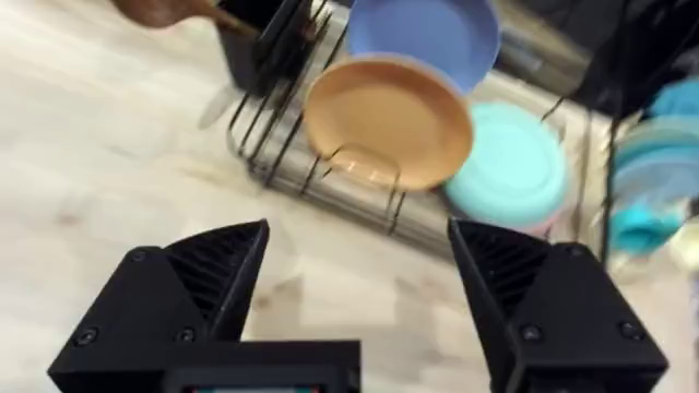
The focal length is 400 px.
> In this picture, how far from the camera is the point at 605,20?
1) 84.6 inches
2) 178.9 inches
1
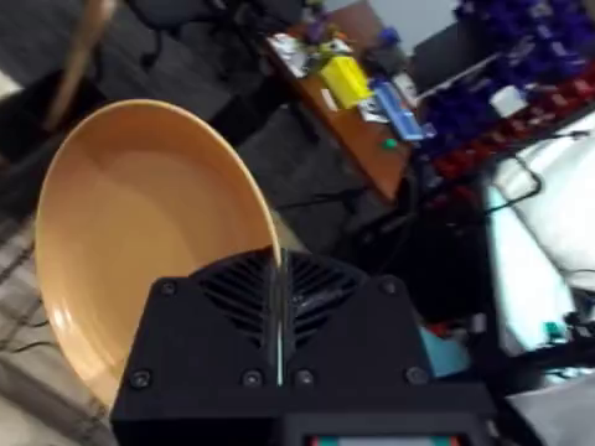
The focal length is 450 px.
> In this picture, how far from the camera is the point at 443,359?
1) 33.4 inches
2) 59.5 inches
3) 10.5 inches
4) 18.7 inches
2
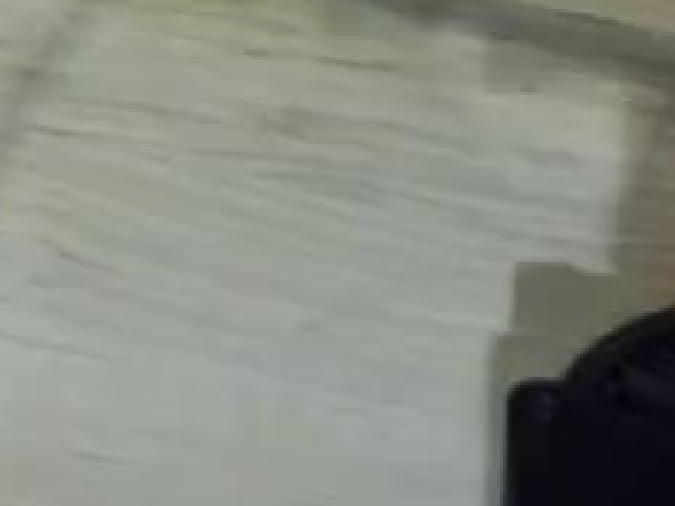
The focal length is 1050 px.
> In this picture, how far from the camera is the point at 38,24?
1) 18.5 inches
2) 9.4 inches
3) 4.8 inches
2
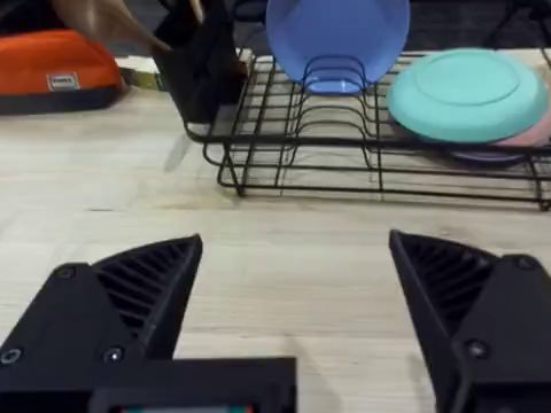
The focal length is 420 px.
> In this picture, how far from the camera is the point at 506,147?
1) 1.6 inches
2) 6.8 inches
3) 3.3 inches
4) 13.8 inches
4
